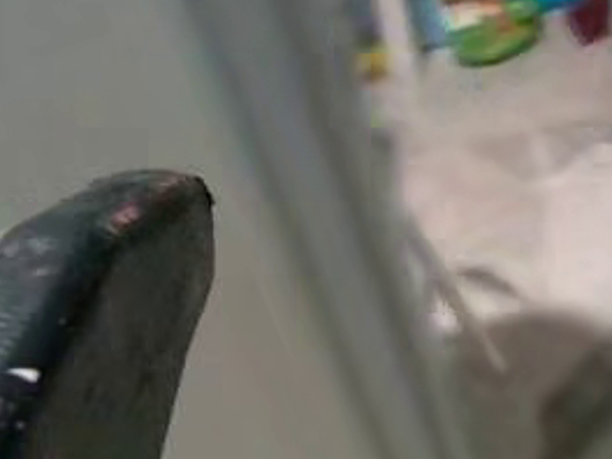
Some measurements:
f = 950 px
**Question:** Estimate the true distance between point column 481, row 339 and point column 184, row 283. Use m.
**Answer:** 1.003 m or so.

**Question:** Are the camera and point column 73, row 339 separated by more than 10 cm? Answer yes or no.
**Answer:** No.

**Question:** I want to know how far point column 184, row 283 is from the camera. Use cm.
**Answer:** Looks like 9.5 cm.

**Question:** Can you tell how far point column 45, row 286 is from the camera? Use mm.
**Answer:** Looks like 72 mm.

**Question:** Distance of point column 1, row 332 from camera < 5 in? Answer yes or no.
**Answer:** Yes.

